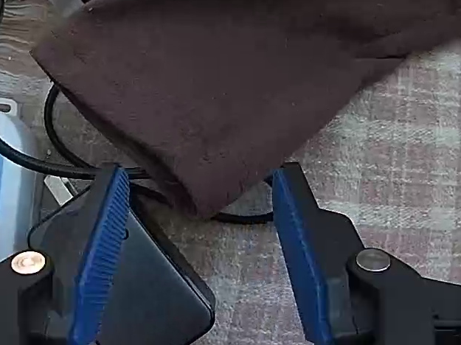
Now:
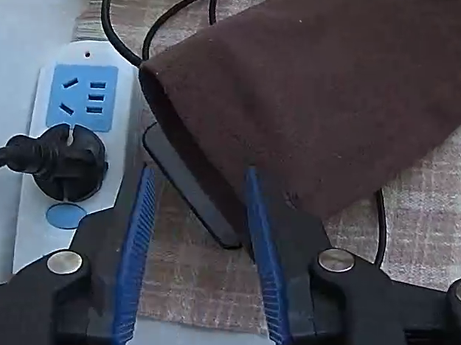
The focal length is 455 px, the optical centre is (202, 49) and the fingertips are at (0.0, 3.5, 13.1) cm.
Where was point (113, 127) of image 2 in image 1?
[0, 218]
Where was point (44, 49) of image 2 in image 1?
out of view
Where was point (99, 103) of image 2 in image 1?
out of view
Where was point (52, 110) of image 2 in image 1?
out of view
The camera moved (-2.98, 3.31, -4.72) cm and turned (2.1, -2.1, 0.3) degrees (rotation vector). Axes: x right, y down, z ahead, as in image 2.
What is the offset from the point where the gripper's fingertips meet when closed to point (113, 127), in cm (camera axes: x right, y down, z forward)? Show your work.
In image 1: (0, 218)
Lens distortion: too large to triangulate
Depth ≈ 19.5 cm
Right of the camera ≈ -3.9 cm
Down from the camera ≈ 3.5 cm
Offset = (right, down, depth) − fingertips = (-3.9, 3.5, 19.5) − (0.0, 3.5, 13.1) = (-3.9, 0.0, 6.4) cm
Between the fingers? no
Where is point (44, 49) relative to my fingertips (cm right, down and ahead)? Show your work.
In image 1: out of view, so can't triangulate
Depth ≈ 21.5 cm
Right of the camera ≈ -7.8 cm
Down from the camera ≈ 0.0 cm
Offset = (right, down, depth) − fingertips = (-7.8, 0.0, 21.5) − (0.0, 3.5, 13.1) = (-7.8, -3.5, 8.4) cm
Between the fingers? no
